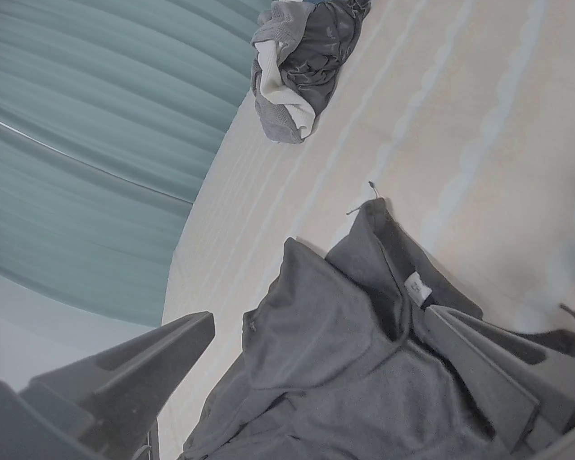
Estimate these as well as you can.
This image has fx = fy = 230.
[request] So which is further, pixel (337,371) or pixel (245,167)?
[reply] Pixel (245,167)
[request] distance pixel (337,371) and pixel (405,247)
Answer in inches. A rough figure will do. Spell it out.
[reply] Four inches
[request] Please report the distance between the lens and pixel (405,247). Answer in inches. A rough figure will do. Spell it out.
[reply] Six inches
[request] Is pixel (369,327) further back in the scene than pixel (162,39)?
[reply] No
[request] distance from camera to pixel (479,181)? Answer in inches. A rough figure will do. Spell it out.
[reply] Four inches
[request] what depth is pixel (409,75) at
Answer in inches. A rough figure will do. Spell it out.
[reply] Seven inches
